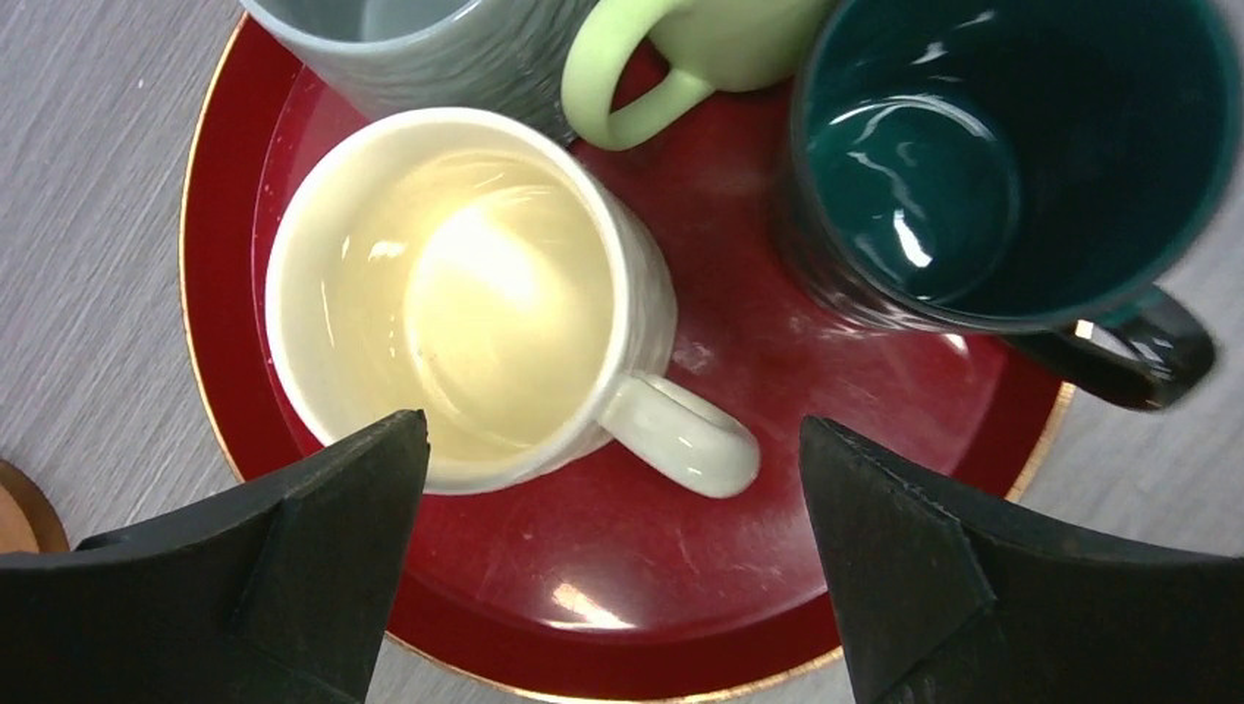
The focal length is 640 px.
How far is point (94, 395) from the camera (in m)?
0.26
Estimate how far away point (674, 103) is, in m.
0.19
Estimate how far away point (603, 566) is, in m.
0.23
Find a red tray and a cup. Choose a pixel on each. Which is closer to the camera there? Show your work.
Red tray: at (602, 587), depth: about 23.0 cm
Cup: at (1017, 125), depth: about 18.7 cm
Compare the depths: 18.7 < 23.0
Closer: cup
